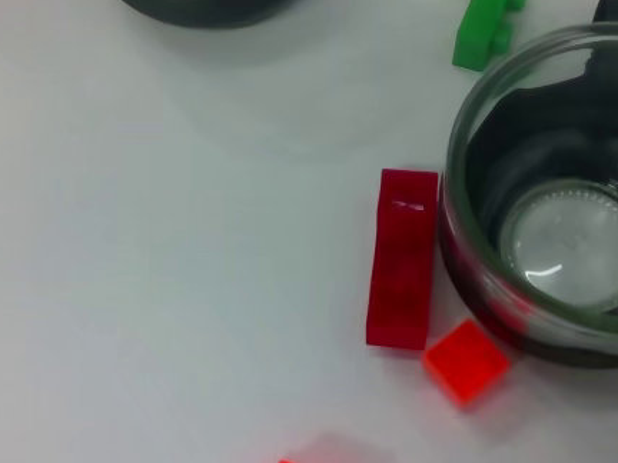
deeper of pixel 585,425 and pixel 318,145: pixel 318,145
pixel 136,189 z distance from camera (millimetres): 253
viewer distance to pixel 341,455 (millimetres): 220
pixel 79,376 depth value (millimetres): 233
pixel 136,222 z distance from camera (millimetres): 249
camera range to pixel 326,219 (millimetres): 245
